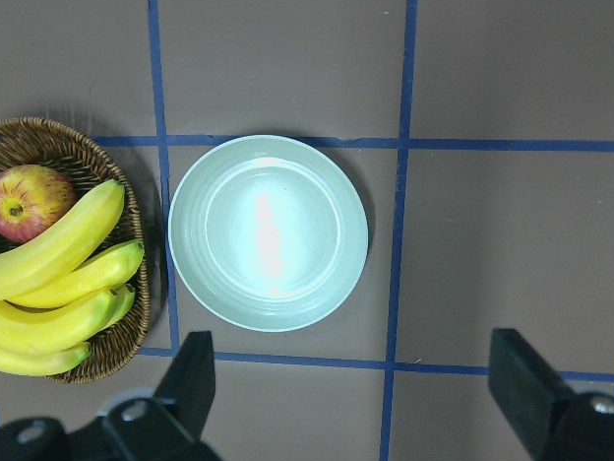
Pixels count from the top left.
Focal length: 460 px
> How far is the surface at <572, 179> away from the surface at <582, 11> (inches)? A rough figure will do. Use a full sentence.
Going straight from the surface at <572, 179> to the surface at <582, 11> covers 6 in.
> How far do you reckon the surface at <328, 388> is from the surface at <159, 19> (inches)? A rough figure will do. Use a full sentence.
The segment joining the surface at <328, 388> and the surface at <159, 19> has a length of 16 in.
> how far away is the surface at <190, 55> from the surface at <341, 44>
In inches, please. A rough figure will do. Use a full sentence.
The 3D distance between the surface at <341, 44> and the surface at <190, 55> comes to 6 in.
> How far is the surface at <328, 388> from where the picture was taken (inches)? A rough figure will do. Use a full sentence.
The scene depth at the surface at <328, 388> is 20 in.
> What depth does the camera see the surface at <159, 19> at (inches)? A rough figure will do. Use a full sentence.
The z-distance from the camera to the surface at <159, 19> is 17 in.
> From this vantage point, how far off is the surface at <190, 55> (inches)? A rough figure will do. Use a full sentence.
As far as I can tell, the surface at <190, 55> is 17 in from the camera.
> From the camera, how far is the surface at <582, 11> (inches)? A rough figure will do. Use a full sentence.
Measured from the camera, the surface at <582, 11> is 15 in away.
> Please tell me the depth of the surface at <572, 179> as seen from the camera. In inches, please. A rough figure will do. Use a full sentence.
From where the picture was taken, the surface at <572, 179> is about 17 in away.
